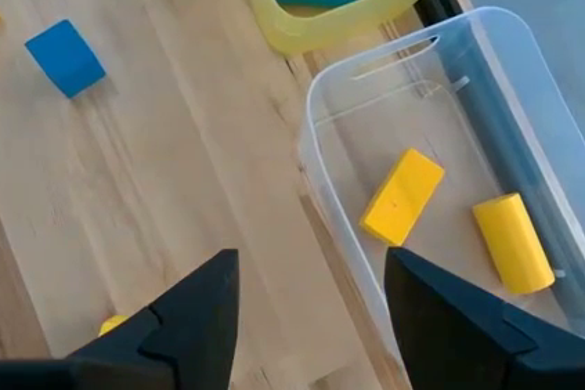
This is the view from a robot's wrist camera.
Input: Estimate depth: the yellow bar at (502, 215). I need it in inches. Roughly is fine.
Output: 11 inches
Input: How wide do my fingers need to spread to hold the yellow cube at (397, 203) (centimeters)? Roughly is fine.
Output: 3 centimeters
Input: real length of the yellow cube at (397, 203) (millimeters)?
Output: 62 millimeters
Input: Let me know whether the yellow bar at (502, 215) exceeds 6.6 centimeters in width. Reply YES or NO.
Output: NO
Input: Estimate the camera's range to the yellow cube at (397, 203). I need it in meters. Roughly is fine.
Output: 0.29 meters
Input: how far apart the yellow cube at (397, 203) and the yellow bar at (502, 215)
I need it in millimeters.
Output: 69 millimeters
